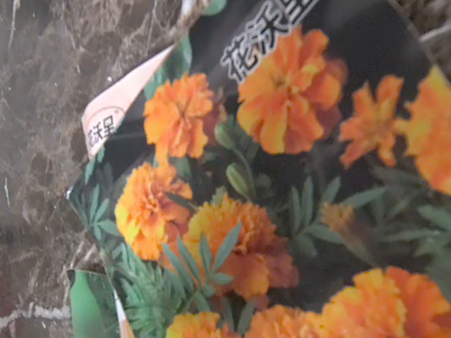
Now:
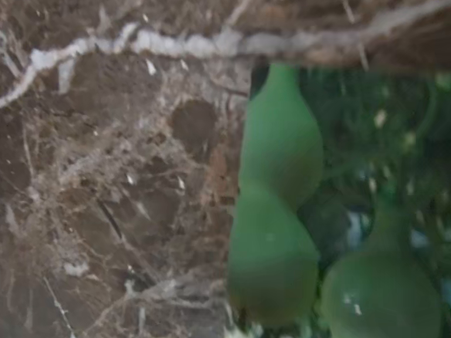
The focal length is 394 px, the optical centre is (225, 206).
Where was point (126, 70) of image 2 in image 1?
[35, 326]
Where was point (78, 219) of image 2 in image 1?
out of view
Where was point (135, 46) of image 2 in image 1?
[35, 313]
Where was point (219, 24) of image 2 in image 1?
[61, 302]
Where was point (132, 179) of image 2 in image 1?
out of view
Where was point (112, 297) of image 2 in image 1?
out of view
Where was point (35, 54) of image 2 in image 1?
out of view
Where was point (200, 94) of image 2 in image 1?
out of view
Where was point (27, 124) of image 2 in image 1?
out of view
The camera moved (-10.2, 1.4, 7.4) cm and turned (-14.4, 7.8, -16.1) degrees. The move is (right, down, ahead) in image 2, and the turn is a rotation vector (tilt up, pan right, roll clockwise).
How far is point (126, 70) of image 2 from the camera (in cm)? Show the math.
In image 1: (35, 326)
Lens distortion: small, but non-square pixels can throw off triangulation
Depth ≈ 12.1 cm
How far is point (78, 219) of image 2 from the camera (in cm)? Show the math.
In image 1: out of view, so can't triangulate
Depth ≈ 14.8 cm
